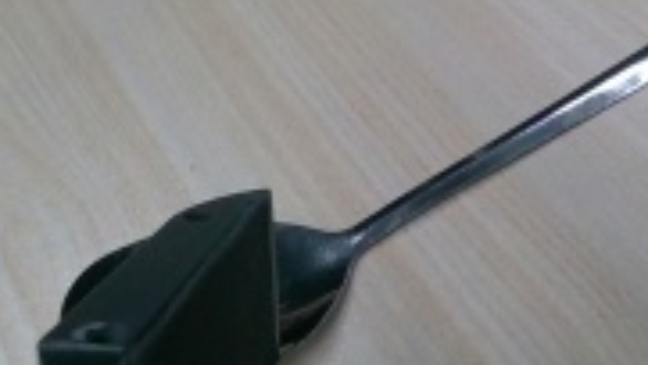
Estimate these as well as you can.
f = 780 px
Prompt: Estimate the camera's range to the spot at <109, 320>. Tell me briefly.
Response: Somewhere near 0.070 meters.

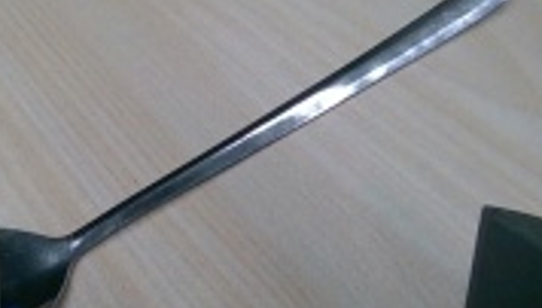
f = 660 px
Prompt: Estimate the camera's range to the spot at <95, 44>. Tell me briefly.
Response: Somewhere near 0.182 meters.

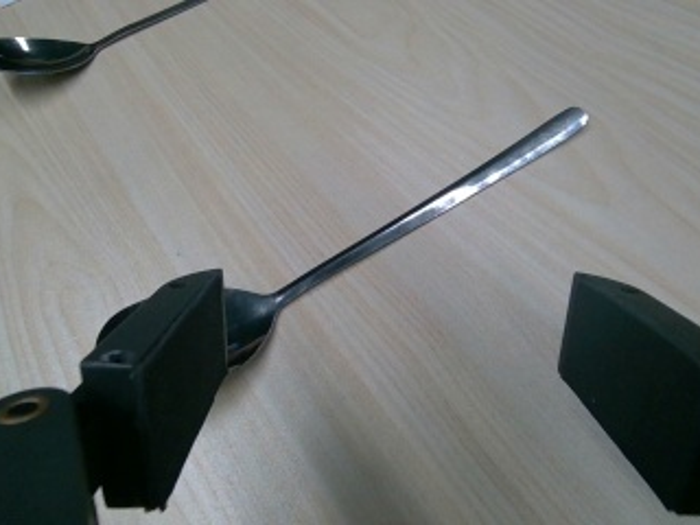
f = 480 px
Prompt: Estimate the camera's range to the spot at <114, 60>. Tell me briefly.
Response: Somewhere near 0.227 meters.

